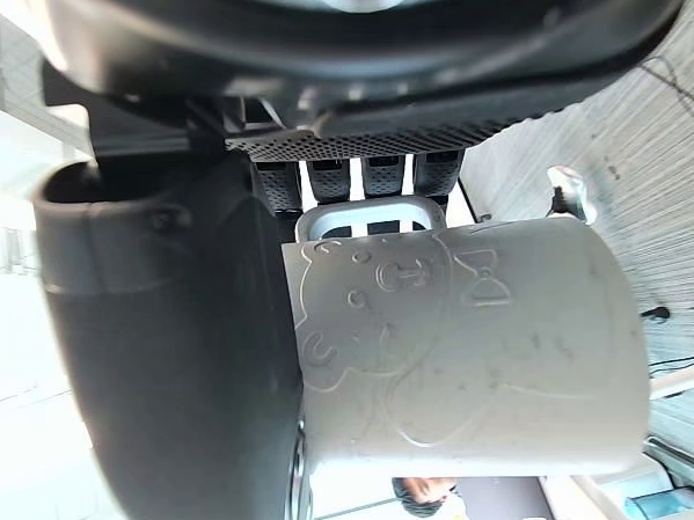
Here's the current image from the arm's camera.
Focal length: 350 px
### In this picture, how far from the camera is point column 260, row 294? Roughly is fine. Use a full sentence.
Point column 260, row 294 has a depth from the camera of 66 mm.

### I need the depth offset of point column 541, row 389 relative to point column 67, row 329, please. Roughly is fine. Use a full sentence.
Point column 541, row 389 is more remote from the camera than point column 67, row 329 by 34 mm.

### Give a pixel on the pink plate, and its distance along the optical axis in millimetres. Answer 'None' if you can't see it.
None

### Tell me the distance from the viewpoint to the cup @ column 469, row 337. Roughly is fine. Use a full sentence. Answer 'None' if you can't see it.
The camera is separated from the cup @ column 469, row 337 by 85 mm.

